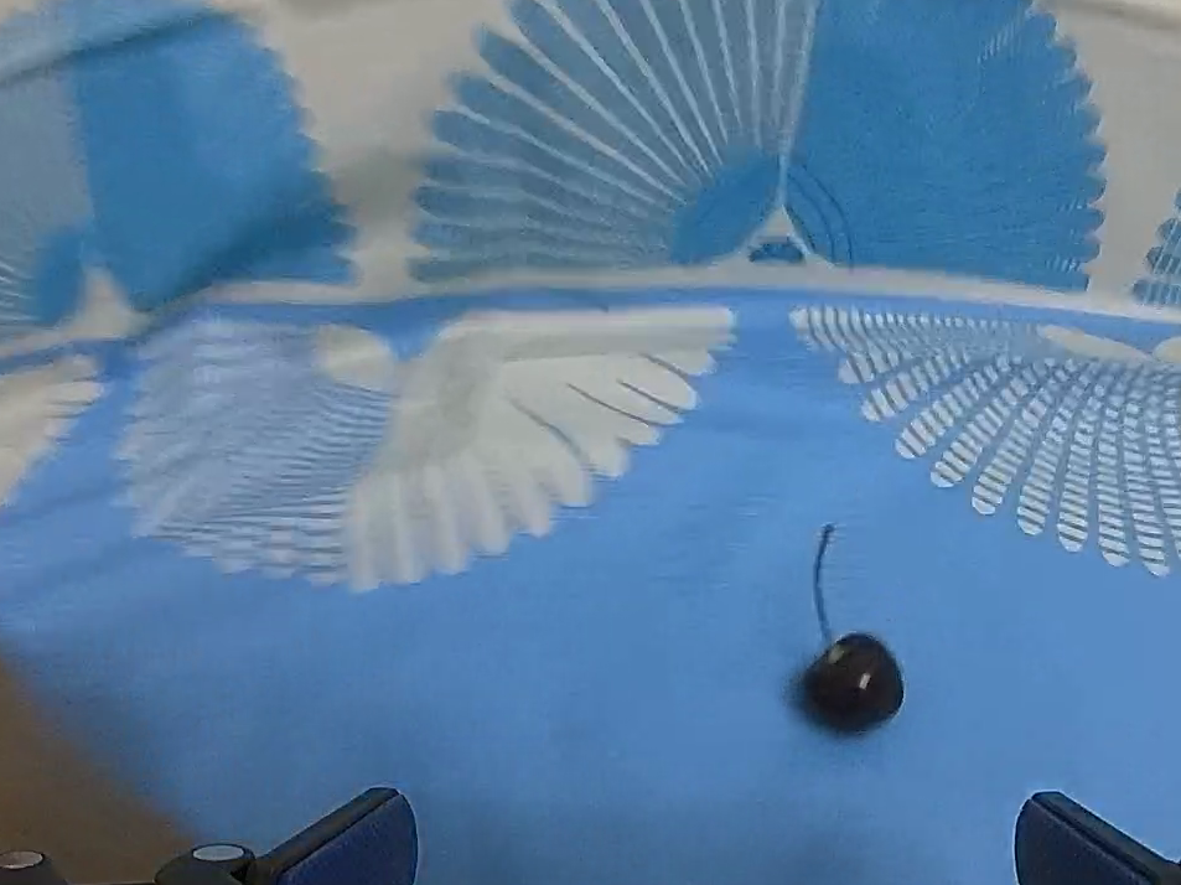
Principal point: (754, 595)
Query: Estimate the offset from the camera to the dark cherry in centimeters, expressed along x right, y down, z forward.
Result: [3.3, 3.2, 23.8]
